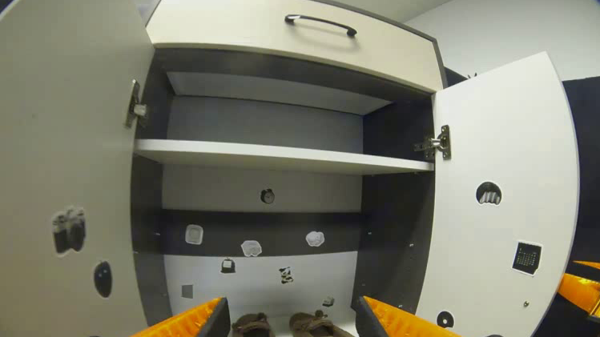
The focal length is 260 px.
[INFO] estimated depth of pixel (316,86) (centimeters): 46.9
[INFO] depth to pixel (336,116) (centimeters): 63.7
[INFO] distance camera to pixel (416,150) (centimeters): 46.5
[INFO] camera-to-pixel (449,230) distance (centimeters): 36.6
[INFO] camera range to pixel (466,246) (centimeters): 32.6
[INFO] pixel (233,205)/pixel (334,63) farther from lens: pixel (233,205)
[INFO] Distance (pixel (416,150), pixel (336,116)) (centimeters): 24.5
